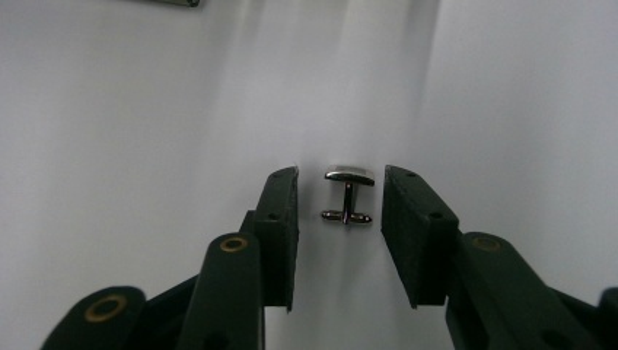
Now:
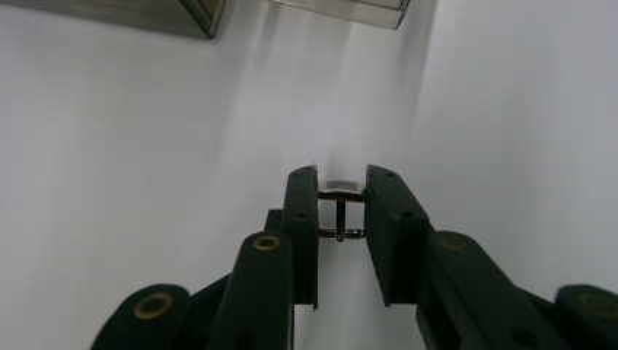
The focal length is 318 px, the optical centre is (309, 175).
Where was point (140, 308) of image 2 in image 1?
on the gripper
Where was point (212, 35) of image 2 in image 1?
[195, 2]
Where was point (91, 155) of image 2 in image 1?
[64, 140]
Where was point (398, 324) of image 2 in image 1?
[409, 320]
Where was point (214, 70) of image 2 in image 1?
[199, 43]
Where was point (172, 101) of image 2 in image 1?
[153, 78]
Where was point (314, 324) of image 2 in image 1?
[315, 322]
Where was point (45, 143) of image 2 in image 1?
[13, 128]
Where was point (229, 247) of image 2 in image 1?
hidden
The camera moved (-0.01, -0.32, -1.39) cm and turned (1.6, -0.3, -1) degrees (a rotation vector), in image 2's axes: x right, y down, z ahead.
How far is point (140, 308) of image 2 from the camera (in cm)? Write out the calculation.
In image 1: it moves with the camera, so can't triangulate
Estimated depth ≈ 5.7 cm
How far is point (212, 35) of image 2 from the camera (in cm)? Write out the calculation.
In image 1: (195, 2)
Lens distortion: small
Corrected for the turn = (195, 2) rotated by (-1.6, 0.3, 1) degrees = (201, 12)
Parallax in y = 12 − 35 = -23 px
Pixels from centre = 12 − 175 = -163 px
Depth = (focal length × move down − pixels from centre × move ahead) / parallax = (318 × (-0.32) − (-163) × (-1.39)) / (-23) = (-101.76 − 226.57) / (-23) = -328.33 / (-23) = 14.3 cm
